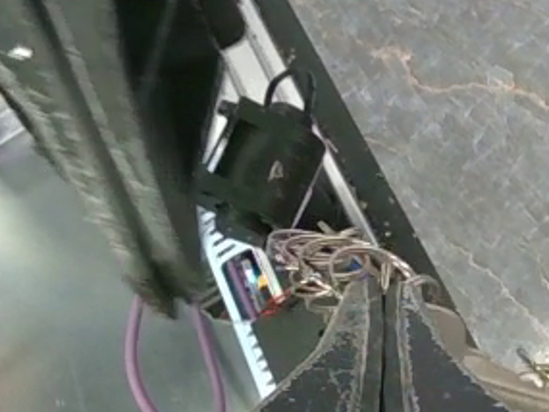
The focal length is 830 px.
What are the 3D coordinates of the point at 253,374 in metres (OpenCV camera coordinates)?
(-0.014, 0.126, 0.629)

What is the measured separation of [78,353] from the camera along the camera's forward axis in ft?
2.308

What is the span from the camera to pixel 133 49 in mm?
180

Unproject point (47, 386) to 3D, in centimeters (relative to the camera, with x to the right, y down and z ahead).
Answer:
(-18.0, 14.6, 70.3)

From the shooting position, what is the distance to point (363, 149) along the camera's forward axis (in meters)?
0.669

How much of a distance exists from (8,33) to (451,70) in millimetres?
545

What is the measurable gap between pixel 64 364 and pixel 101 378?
0.130 feet

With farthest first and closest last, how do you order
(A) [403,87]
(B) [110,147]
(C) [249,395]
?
(A) [403,87] → (C) [249,395] → (B) [110,147]

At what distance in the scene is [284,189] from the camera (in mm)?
535

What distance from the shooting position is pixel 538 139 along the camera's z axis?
606 mm

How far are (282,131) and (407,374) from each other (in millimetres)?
441

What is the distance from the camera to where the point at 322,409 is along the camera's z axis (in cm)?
9.0

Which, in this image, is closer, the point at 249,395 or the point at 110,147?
the point at 110,147

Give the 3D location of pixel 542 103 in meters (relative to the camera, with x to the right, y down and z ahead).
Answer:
(0.206, -0.079, 0.617)

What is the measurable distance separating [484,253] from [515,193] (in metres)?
0.051

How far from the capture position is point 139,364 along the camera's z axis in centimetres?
67.4

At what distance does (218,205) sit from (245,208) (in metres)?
0.024

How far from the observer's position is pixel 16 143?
830 millimetres

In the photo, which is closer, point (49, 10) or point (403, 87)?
point (49, 10)

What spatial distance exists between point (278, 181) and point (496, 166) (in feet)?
0.600

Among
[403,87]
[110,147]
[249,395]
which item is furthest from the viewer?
[403,87]

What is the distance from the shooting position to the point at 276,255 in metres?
0.634
